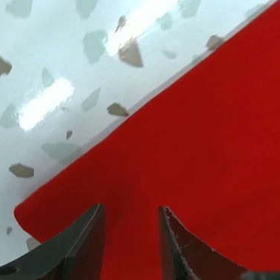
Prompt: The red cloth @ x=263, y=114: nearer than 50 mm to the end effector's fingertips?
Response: No.

